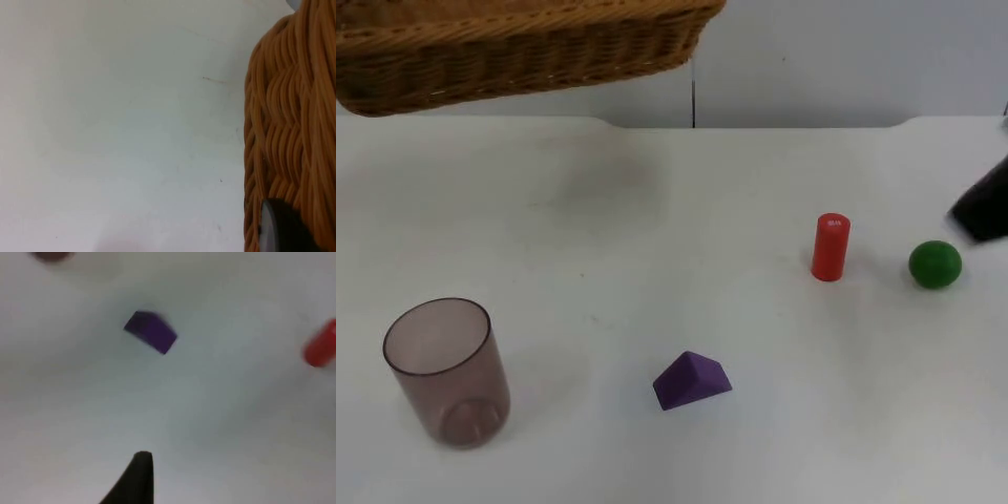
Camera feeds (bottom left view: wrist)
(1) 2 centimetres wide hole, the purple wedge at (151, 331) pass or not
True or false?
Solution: False
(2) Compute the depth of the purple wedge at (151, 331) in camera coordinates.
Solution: 34.7 centimetres
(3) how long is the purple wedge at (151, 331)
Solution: 5.8 centimetres
